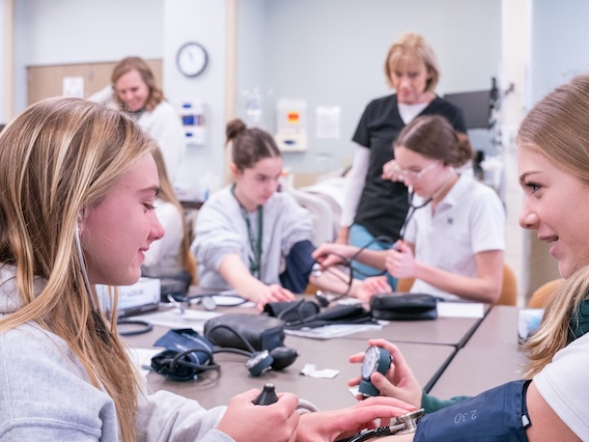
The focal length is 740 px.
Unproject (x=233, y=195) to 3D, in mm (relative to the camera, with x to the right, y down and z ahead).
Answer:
(-214, -91, 2665)

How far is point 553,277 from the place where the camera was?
5.67 m

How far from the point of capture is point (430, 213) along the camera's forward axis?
8.28 ft

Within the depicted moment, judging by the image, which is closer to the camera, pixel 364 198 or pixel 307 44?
pixel 364 198

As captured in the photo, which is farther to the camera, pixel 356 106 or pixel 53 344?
pixel 356 106

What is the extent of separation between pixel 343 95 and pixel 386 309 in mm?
4493

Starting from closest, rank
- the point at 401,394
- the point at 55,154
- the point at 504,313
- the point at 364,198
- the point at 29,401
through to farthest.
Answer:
the point at 29,401 < the point at 55,154 < the point at 401,394 < the point at 504,313 < the point at 364,198

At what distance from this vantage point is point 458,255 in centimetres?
243

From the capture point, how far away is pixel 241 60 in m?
6.02

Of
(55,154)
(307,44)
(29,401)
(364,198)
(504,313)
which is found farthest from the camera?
(307,44)

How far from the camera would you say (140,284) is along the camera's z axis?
2.03m

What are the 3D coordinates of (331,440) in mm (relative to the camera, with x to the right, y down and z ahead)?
(53, 310, 1059)

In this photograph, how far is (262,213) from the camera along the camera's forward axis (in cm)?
269

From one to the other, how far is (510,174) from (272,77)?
7.53ft

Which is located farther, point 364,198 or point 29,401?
point 364,198

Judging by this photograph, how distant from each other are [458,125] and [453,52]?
3.01m

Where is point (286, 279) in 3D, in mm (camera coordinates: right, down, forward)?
(-27, 216, 2762)

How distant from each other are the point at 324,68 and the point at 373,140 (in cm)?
316

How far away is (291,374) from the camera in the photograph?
4.74ft

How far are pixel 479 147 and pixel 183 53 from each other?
2.49 meters

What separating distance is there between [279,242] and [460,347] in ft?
3.86

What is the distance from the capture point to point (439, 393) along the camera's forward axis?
4.28 ft

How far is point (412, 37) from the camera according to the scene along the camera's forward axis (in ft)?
10.1
